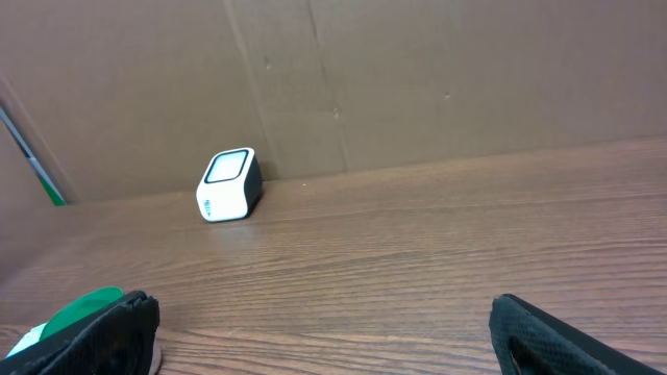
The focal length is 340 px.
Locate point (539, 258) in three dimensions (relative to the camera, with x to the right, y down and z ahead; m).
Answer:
(0.215, 0.075, 0.345)

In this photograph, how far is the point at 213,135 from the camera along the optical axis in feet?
2.320

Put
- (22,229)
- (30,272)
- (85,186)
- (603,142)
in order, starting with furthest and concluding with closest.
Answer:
(85,186)
(22,229)
(30,272)
(603,142)

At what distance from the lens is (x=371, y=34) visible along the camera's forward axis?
54.0cm

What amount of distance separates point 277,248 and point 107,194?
65.8cm

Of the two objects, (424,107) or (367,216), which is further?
(424,107)

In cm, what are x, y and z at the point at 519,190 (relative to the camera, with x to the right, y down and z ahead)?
(26.1, 0.6, 46.5)

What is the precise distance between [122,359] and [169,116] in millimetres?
719

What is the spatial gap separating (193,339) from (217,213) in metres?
0.256

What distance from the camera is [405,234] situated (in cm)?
43.4

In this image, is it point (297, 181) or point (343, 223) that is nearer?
point (343, 223)

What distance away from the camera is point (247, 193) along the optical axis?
22.79 inches

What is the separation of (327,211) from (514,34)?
1.257 ft

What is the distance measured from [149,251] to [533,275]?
0.544m

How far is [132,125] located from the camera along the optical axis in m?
0.751

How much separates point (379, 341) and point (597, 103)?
1.622ft

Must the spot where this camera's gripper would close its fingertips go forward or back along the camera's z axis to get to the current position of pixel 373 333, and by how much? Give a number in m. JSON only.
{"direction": "forward", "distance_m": 0.215}

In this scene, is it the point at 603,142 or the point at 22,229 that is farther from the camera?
the point at 22,229

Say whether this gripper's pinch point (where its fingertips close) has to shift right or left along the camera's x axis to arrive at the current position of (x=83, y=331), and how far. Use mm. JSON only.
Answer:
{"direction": "left", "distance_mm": 51}

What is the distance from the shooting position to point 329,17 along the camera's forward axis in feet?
1.781

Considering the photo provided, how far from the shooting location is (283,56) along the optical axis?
59.1cm

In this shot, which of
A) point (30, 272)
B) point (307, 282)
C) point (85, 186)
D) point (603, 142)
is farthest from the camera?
point (85, 186)

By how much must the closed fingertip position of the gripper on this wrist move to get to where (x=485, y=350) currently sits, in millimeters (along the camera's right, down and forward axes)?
(125, 98, 176)

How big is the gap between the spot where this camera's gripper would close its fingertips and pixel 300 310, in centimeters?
28.1

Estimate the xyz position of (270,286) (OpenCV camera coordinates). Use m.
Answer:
(-0.072, 0.120, 0.403)

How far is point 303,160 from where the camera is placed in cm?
68.0

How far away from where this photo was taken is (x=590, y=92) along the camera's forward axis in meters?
0.504
